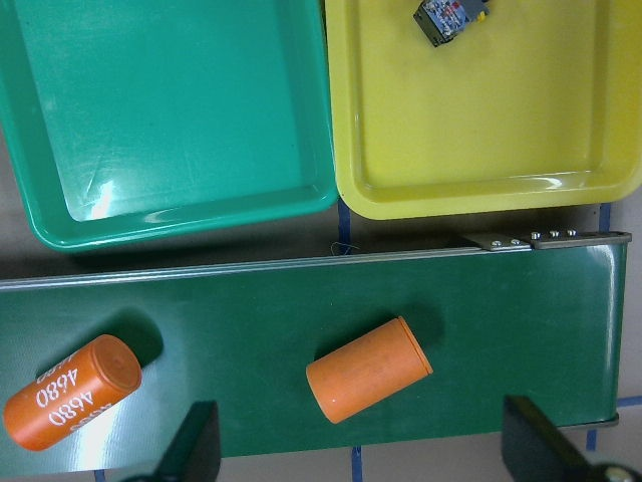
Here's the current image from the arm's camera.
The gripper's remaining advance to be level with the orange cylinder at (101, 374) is 5.9 in.
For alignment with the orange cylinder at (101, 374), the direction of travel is left.
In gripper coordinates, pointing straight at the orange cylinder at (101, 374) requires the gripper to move down.
